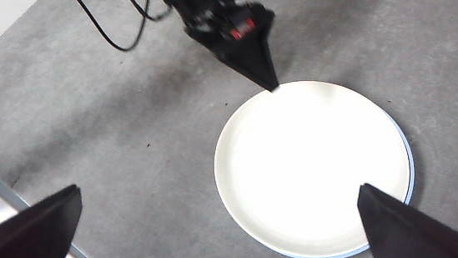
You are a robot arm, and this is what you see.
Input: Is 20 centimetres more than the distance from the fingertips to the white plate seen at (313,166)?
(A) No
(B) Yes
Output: (A)
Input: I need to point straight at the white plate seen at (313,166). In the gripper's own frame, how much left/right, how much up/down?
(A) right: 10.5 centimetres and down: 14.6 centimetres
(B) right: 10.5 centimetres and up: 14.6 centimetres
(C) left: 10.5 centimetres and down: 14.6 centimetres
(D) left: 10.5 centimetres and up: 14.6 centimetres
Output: (A)
